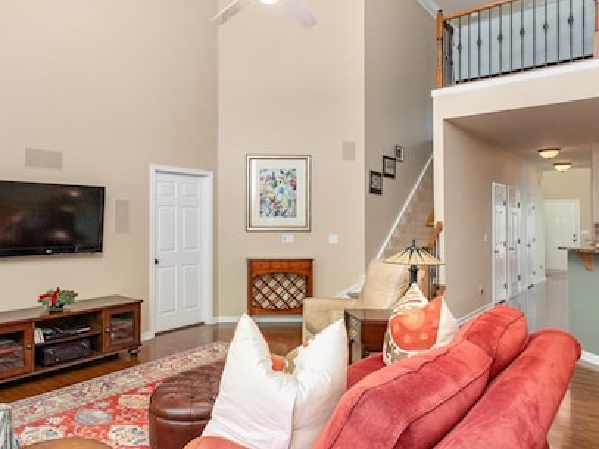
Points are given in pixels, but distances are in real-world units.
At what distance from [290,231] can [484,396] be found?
4583mm

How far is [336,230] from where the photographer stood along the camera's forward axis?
595 centimetres

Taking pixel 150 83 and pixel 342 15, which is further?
pixel 342 15

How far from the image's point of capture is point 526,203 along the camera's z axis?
9.03 metres

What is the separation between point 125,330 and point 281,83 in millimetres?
3603

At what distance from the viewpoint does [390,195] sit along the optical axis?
21.8 ft

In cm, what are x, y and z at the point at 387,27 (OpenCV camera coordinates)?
(121, -278, 660)

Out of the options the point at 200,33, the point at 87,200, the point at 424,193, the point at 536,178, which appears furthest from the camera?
the point at 536,178

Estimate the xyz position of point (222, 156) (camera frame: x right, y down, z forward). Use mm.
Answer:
(-1000, -870, 5787)

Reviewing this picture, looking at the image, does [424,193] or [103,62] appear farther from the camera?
[424,193]

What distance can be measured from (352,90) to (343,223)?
170 cm

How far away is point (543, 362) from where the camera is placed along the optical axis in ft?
5.59

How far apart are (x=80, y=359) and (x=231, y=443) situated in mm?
2983

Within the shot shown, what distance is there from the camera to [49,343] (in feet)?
11.8

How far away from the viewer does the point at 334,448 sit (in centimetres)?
116

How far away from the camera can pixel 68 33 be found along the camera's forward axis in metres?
4.10

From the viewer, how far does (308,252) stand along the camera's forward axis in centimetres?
590

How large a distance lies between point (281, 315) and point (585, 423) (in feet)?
11.0

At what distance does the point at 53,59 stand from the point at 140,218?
5.82 ft

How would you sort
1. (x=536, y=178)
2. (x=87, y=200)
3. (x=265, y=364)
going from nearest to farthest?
(x=265, y=364) → (x=87, y=200) → (x=536, y=178)

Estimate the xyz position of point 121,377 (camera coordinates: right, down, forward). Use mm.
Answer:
(-1480, 1268, 3632)

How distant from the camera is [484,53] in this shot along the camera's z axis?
24.4ft

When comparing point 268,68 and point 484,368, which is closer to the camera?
point 484,368
